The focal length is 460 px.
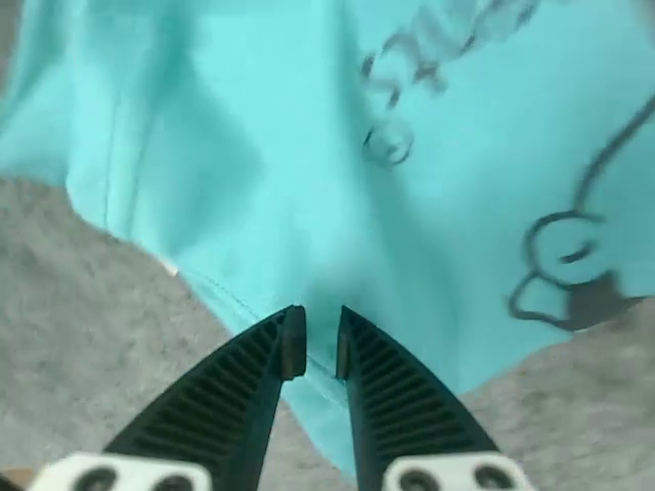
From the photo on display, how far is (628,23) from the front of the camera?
0.391ft

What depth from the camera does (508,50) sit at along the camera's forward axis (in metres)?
0.123

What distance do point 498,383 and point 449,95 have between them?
11.5 cm

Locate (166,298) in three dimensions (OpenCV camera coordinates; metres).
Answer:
(-0.063, 0.019, 0.171)

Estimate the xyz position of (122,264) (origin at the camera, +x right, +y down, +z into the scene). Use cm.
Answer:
(-7.7, 0.7, 16.5)

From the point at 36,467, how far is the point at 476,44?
0.259 metres

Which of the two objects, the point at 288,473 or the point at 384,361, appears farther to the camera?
the point at 288,473

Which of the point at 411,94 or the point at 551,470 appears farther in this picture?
the point at 551,470

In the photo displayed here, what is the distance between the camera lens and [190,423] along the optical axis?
0.086 metres

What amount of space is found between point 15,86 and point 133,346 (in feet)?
0.334

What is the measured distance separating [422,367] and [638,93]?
0.318ft

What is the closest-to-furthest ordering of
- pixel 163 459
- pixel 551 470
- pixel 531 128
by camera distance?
pixel 163 459 < pixel 531 128 < pixel 551 470

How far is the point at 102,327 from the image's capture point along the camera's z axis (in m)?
0.179

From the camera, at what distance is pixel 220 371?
0.327 feet

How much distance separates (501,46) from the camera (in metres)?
0.123

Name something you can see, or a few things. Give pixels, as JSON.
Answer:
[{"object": "teal shirt", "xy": [256, 153]}]

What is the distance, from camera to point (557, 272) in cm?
15.1

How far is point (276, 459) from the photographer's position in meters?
0.213
